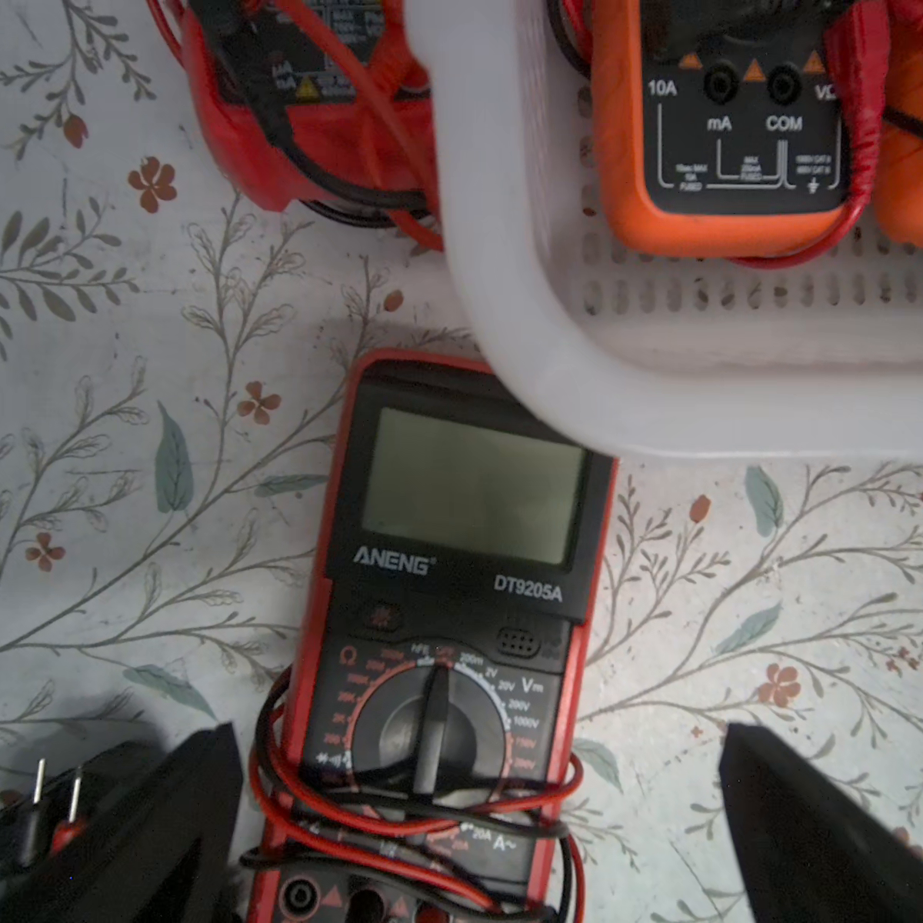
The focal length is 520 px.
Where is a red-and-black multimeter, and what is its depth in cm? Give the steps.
Pixel: (430, 706)
Opposite edges: (303, 632), (580, 676)
Size in pixels = √((580 - 303)² + (676 - 632)²) = 280 px
True size ≈ 8.2 cm
Depth = focal length × true size / size in pixels = 520 × 8.2 / 280 = 15.2 cm
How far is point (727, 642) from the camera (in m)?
0.187
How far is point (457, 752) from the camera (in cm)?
15.0
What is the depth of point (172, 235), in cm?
18.0
